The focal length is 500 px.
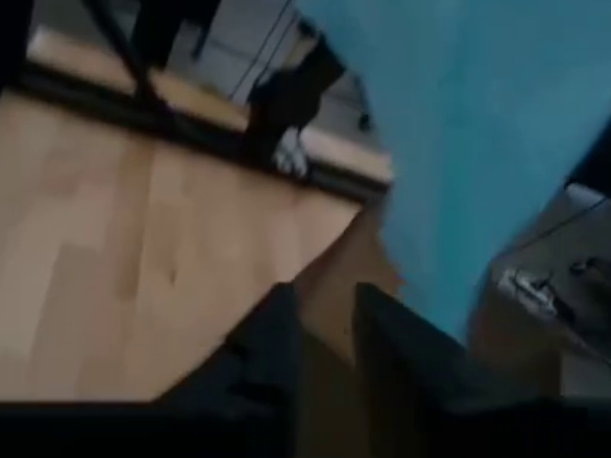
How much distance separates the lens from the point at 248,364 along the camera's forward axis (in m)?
0.069

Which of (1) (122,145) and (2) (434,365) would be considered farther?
(1) (122,145)

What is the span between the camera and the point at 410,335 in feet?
0.262

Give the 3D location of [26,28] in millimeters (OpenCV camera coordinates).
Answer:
(-341, -246, 576)

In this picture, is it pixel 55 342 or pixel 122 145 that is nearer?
pixel 55 342

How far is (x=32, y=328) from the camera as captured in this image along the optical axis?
0.435m

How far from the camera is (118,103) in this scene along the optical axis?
2.282 ft

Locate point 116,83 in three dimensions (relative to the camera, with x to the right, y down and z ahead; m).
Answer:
(-0.289, -0.223, 0.734)

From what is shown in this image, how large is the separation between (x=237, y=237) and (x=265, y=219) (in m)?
0.067

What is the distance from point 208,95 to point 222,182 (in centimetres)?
20.9

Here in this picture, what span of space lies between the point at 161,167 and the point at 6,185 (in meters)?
0.199

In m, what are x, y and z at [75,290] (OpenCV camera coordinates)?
(-0.230, 0.062, 0.481)

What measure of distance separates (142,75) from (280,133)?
218 mm

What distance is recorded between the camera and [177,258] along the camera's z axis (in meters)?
0.578

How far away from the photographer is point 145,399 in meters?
0.448

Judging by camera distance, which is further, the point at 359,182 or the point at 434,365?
the point at 359,182

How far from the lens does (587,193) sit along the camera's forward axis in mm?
3608

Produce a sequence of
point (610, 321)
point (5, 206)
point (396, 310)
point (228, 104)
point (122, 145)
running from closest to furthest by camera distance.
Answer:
point (396, 310)
point (5, 206)
point (122, 145)
point (228, 104)
point (610, 321)

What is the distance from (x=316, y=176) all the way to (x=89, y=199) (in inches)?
14.94

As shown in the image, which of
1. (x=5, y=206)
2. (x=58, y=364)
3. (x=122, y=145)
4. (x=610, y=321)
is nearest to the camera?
(x=58, y=364)

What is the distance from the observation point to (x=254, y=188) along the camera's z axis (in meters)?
0.744

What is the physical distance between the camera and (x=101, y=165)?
61.4 centimetres

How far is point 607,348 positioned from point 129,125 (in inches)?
97.82
